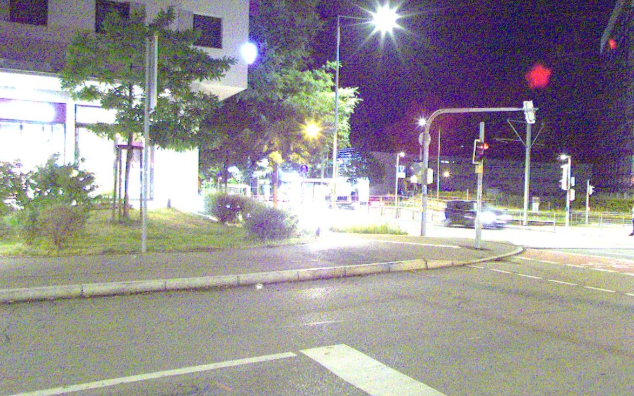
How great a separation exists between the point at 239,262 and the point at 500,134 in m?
32.4

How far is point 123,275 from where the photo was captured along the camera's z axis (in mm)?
7317

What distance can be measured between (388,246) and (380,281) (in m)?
3.38

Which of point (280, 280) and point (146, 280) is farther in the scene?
point (280, 280)

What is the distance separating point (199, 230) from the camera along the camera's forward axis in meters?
12.7

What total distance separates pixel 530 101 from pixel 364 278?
1990 centimetres

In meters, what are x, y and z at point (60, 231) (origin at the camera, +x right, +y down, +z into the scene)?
(-4.48, 0.57, 9.18)

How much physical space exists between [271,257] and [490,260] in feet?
16.9

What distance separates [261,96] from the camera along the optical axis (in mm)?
31593

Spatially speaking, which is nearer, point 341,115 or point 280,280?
point 280,280

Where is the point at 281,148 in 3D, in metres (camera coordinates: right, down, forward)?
(-2.51, -3.28, 36.51)

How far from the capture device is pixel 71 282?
6772 mm

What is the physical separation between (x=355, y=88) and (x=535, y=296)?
87.2 ft

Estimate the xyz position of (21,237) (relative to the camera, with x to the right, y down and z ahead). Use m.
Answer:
(-5.38, 0.69, 9.60)

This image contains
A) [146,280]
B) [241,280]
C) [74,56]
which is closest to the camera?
[146,280]

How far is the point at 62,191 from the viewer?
11.0 metres

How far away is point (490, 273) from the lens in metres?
9.75

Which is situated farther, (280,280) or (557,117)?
(557,117)

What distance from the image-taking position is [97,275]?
7.23 meters

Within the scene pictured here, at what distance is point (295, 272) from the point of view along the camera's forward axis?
8.67 metres

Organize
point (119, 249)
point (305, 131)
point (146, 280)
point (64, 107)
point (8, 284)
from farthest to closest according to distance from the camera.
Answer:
point (305, 131)
point (64, 107)
point (119, 249)
point (146, 280)
point (8, 284)

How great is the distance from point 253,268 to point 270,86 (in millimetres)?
23707

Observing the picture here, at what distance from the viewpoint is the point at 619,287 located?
8.62 meters
